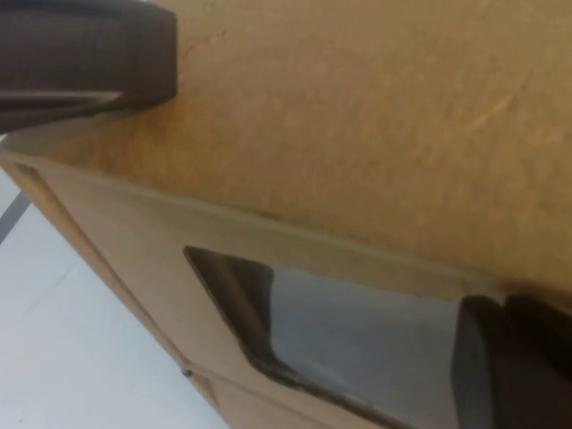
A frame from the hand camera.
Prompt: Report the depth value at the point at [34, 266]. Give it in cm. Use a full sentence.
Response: The camera is separated from the point at [34, 266] by 61.5 cm.

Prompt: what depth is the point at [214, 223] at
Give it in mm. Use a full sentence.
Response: Measured from the camera, the point at [214, 223] is 136 mm away.

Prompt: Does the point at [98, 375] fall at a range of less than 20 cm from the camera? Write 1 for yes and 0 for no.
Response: 0

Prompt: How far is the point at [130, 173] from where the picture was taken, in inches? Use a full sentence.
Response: The point at [130, 173] is at a depth of 5.4 in.

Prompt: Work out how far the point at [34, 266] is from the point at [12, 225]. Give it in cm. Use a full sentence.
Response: From the point at [34, 266] to the point at [12, 225] it is 9.4 cm.

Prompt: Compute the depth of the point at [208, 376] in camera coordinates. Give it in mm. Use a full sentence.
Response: The distance from the camera to the point at [208, 376] is 241 mm.

